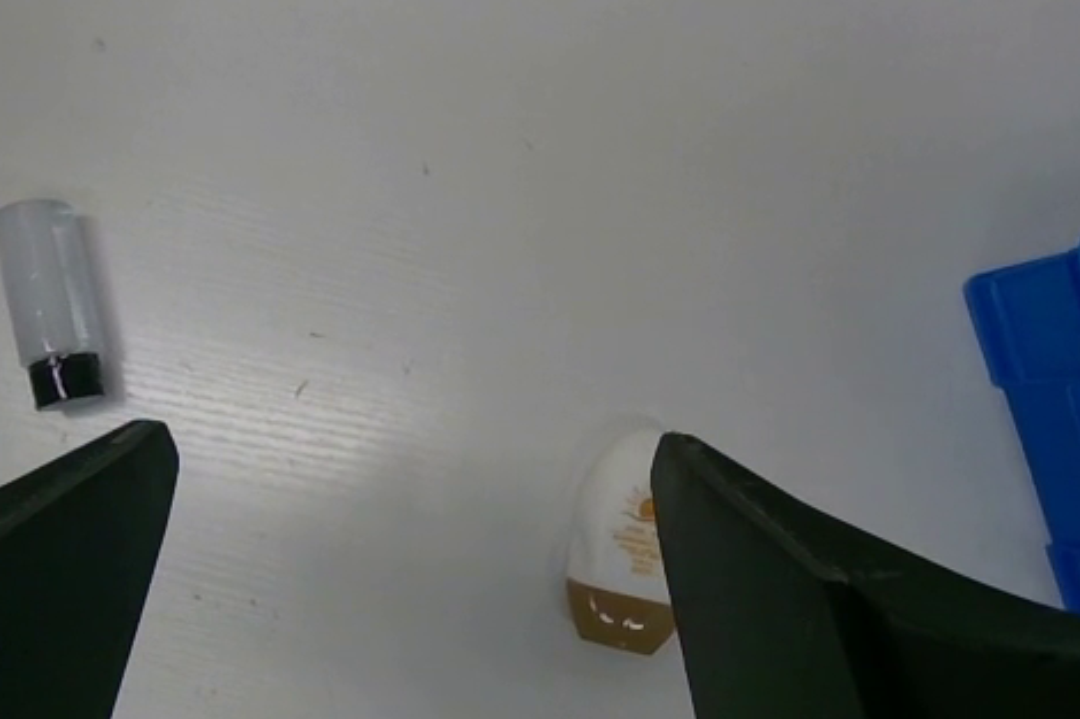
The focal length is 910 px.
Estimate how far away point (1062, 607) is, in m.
0.429
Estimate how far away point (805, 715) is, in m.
0.089
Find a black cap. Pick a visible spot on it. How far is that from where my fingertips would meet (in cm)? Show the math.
Where the fingertips would meet: at (406, 447), depth ≈ 14.9 cm
Black cap: at (63, 377), depth ≈ 38.8 cm
Ahead = object depth − fingertip depth = 38.8 − 14.9 = 23.9 cm
Right of the fingertips ≈ -15.8 cm
Down from the fingertips ≈ -0.3 cm
Straight-line distance = √(ahead² + right² + down²) = √(23.9² + (-15.8)² + (-0.3)²) = 28.7 cm
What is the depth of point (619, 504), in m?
0.396
